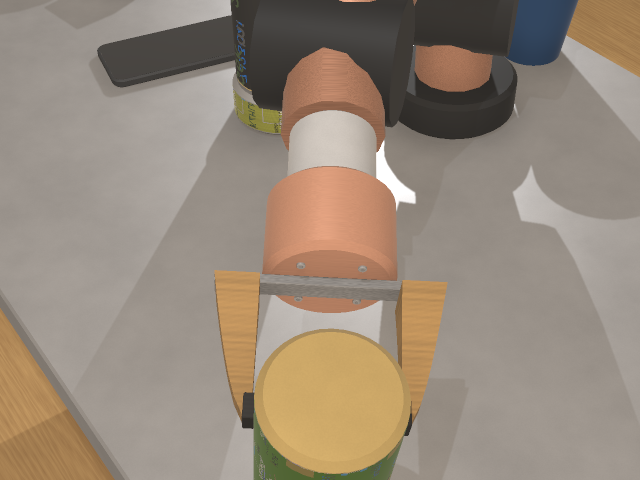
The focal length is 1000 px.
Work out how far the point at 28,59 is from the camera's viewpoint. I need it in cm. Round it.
95 centimetres.

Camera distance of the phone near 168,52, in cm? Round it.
94 centimetres.

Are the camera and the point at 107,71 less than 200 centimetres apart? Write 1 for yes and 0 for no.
1

